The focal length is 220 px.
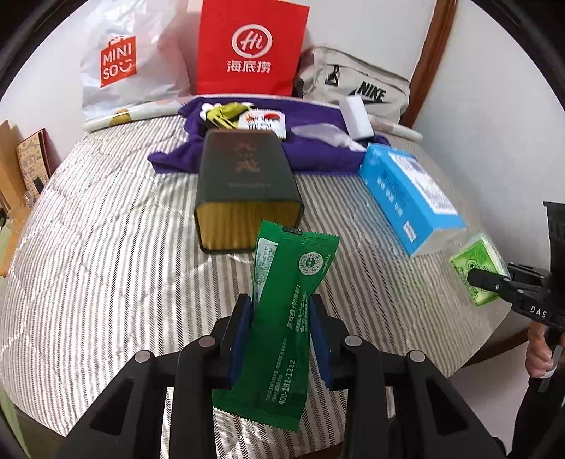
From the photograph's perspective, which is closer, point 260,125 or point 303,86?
point 260,125

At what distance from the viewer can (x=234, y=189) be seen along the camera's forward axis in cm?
14.6

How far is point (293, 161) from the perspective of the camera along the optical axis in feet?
0.845

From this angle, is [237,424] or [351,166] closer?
[237,424]

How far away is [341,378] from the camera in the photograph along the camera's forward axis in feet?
0.214

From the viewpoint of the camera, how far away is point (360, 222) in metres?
0.246

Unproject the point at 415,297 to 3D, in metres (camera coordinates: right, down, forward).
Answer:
(0.148, 0.057, 0.198)

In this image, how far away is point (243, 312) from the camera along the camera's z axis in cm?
10.3

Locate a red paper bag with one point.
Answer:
(251, 46)

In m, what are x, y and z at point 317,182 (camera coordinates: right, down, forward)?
(0.051, -0.083, 0.277)

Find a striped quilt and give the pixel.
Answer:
(106, 230)

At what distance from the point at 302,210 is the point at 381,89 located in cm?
53.1

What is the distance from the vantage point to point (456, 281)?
0.224 metres

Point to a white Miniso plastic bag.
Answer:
(117, 60)

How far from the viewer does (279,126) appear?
260 millimetres

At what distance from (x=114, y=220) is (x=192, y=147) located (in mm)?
122

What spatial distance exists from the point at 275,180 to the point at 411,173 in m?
0.195

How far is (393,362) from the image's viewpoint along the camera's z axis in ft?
0.224

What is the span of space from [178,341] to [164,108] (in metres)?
0.413

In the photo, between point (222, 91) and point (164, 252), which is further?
point (222, 91)

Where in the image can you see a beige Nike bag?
[360, 88]
